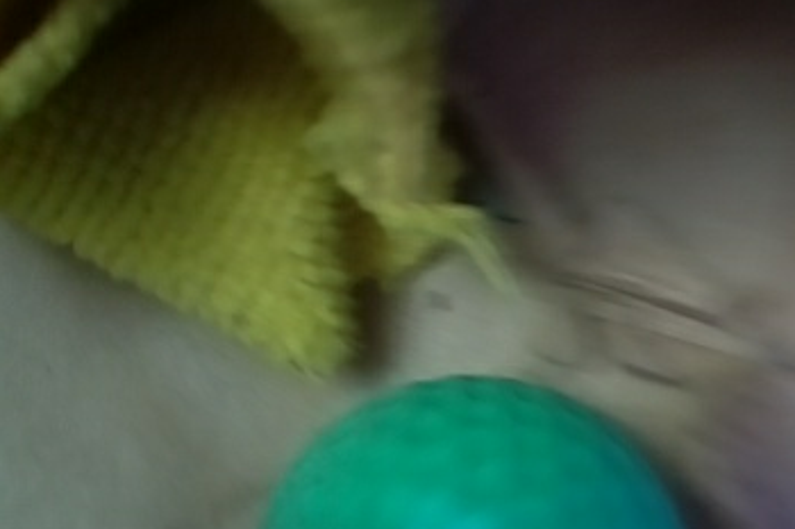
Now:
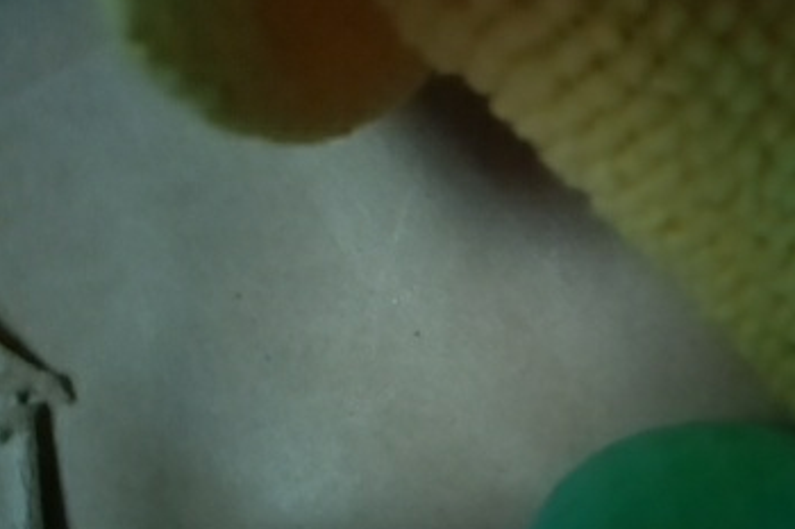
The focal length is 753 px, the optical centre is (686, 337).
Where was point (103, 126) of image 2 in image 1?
out of view
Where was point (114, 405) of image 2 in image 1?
out of view
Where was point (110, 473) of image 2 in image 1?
out of view
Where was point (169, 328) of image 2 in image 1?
out of view
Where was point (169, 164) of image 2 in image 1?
out of view
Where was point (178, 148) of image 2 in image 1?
out of view
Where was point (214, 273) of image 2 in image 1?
out of view
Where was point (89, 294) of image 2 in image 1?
out of view
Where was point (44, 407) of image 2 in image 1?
out of view
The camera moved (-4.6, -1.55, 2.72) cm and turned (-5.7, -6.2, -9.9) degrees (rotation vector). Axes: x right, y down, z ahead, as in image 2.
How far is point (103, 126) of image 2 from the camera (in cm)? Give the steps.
Match in image 1: out of view, so can't triangulate
Estimated depth ≈ 6.2 cm
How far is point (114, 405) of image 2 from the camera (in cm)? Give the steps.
Match in image 1: out of view, so can't triangulate
Estimated depth ≈ 6.3 cm
